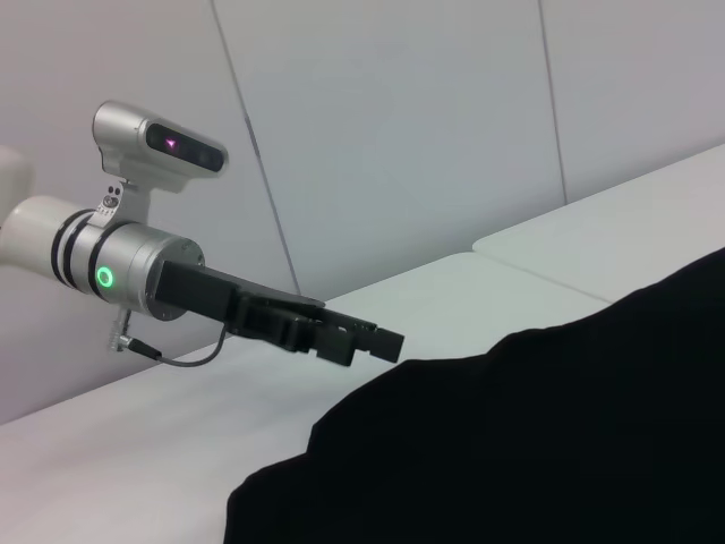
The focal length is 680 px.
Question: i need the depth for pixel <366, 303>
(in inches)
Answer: 30.3 in

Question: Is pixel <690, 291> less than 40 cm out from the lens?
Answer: Nope

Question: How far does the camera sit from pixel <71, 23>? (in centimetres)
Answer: 69.8 cm

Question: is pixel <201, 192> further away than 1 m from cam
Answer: Nope

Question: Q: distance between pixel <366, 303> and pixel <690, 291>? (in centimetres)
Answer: 32.9 cm

